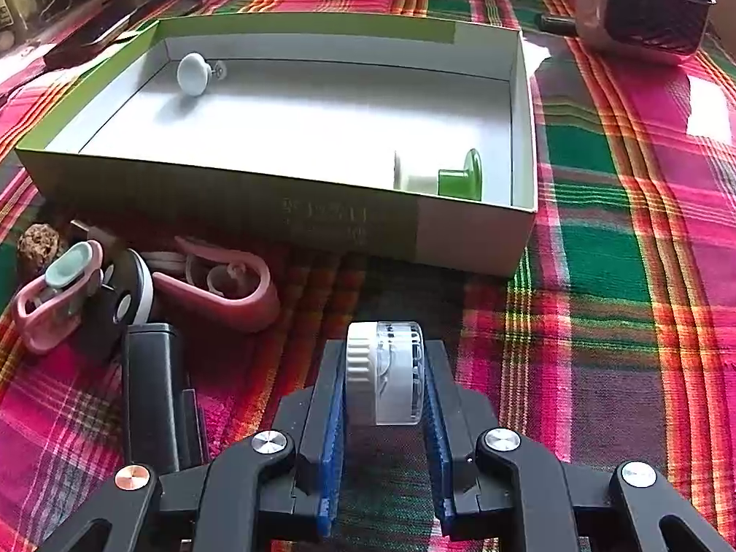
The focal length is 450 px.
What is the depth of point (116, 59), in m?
0.23
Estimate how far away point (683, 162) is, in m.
0.21
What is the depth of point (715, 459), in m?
0.11
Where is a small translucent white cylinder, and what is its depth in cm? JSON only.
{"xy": [385, 374], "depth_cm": 10.3}
